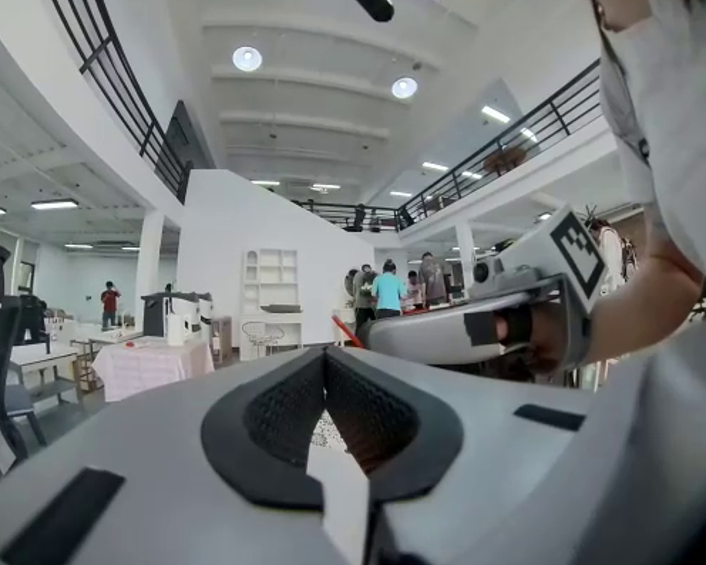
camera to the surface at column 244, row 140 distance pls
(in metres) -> 4.69m
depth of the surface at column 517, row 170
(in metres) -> 3.00m
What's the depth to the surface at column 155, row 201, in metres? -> 2.30m
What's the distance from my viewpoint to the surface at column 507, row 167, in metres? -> 3.56m
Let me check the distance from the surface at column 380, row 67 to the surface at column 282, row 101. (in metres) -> 2.46m
